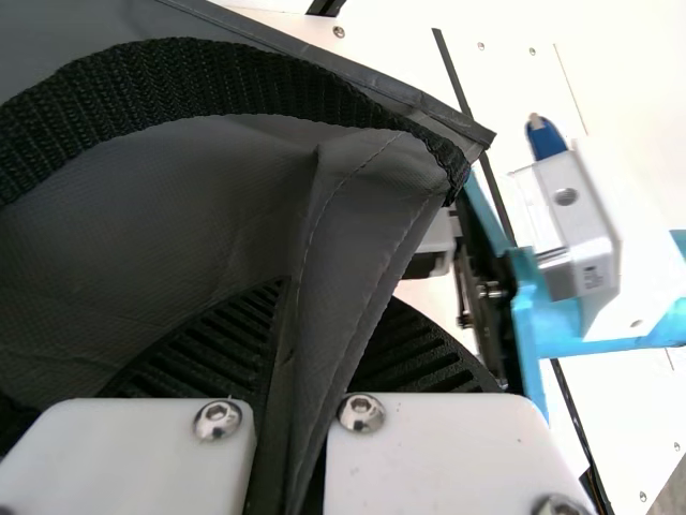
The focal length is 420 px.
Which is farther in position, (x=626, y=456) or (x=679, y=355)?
(x=679, y=355)

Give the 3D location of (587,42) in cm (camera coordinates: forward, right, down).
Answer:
(68.4, 40.5, -34.5)

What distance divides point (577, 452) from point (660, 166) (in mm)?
445

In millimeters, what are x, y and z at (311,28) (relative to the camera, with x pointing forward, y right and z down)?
(439, -34, -235)

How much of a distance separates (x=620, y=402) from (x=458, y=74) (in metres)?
0.502

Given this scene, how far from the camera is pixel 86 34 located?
1.006ft

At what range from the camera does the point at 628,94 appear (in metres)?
0.652

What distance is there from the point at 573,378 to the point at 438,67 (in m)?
0.436

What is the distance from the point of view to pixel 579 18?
0.666 m

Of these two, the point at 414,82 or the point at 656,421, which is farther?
the point at 656,421

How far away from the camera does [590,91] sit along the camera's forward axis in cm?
69.6

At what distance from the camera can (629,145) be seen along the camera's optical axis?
66.3 cm

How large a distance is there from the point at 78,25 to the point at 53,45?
27 mm

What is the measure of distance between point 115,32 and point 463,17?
1.444ft

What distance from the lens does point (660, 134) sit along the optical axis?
62.8 cm

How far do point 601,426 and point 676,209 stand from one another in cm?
35.0

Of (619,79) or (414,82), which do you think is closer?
(414,82)

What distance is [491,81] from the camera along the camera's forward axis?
1.941 feet

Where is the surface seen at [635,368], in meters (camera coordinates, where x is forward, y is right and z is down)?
(0.614, 0.433, 0.174)

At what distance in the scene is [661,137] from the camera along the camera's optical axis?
0.628m

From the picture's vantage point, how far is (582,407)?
52.8cm
